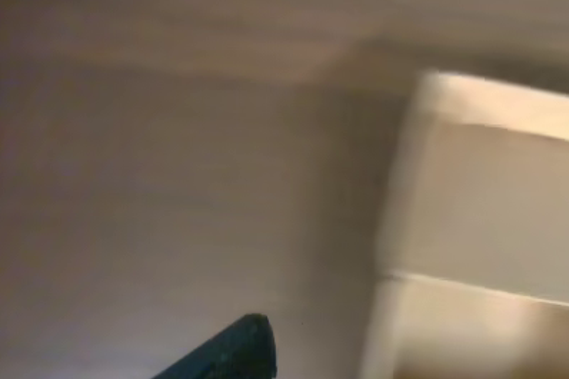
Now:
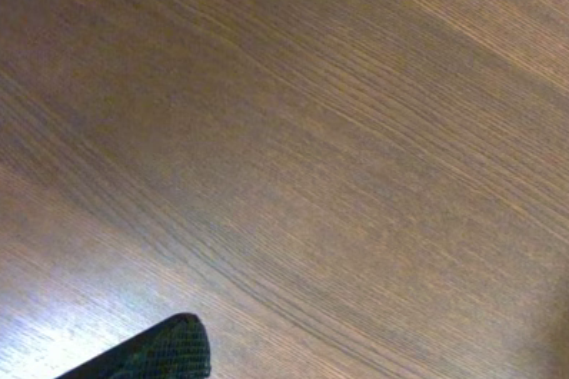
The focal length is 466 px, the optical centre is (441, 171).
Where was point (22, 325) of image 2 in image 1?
out of view
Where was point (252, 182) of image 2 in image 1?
out of view
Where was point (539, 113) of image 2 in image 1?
[219, 103]
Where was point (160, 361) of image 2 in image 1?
on the gripper
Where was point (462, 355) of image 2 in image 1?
hidden
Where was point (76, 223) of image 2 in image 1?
out of view
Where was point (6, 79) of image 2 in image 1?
out of view
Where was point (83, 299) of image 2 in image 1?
out of view
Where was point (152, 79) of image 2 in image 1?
out of view
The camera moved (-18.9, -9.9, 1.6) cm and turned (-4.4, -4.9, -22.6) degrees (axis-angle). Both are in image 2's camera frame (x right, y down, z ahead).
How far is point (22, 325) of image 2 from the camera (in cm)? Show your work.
Match in image 1: out of view, so can't triangulate
Estimated depth ≈ 36.3 cm
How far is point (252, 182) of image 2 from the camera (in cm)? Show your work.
Match in image 1: out of view, so can't triangulate
Estimated depth ≈ 36.9 cm
